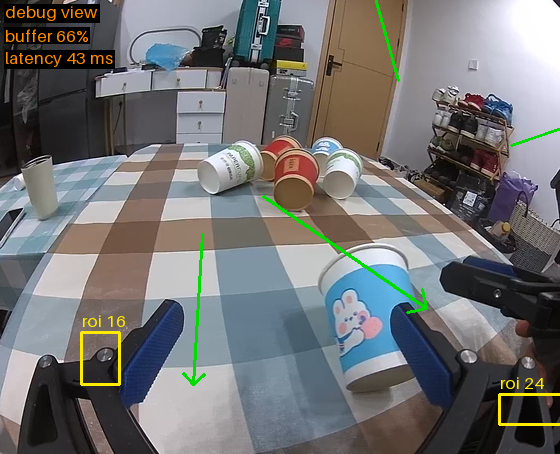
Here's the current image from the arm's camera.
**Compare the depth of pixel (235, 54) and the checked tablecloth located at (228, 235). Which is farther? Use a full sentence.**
Ranking pixel (235, 54) and the checked tablecloth located at (228, 235) by depth, the farther comes out as pixel (235, 54).

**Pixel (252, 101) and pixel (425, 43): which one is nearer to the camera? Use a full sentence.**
Looking at pixel (252, 101) and pixel (425, 43), what sits nearer the lens is pixel (252, 101).

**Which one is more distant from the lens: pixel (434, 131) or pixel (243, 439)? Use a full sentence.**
From the camera's viewpoint, the farther of pixel (434, 131) and pixel (243, 439) is pixel (434, 131).

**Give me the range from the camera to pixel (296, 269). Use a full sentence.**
By my estimate, pixel (296, 269) is 0.26 m from the camera.

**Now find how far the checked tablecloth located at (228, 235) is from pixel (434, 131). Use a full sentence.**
Pixel (434, 131) and the checked tablecloth located at (228, 235) are 2.35 m apart.

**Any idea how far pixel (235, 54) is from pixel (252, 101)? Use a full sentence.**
Taking depth into account, pixel (235, 54) and pixel (252, 101) are 0.44 m apart.

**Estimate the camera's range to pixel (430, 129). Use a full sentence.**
Pixel (430, 129) is at a depth of 2.15 m.

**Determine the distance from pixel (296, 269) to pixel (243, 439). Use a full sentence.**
The distance from pixel (296, 269) to pixel (243, 439) is 0.18 m.

